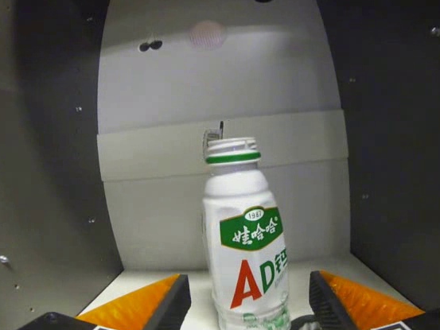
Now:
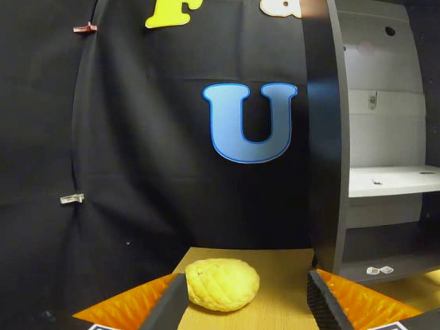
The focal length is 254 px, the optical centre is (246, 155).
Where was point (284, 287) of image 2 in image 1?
hidden
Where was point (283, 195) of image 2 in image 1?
hidden
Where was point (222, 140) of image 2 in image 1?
hidden
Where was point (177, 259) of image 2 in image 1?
hidden
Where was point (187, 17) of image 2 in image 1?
hidden
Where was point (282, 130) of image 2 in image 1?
hidden
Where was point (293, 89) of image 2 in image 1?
hidden
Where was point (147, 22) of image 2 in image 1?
hidden
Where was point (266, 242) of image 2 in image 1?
hidden
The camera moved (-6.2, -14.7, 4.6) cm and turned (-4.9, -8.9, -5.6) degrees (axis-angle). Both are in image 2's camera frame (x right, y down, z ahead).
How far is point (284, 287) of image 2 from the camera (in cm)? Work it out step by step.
Same point in image 1: hidden, so can't triangulate
Depth by eye ≈ 57.4 cm
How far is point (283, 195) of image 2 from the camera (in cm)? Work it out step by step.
Same point in image 1: hidden, so can't triangulate
Depth by eye ≈ 84.5 cm
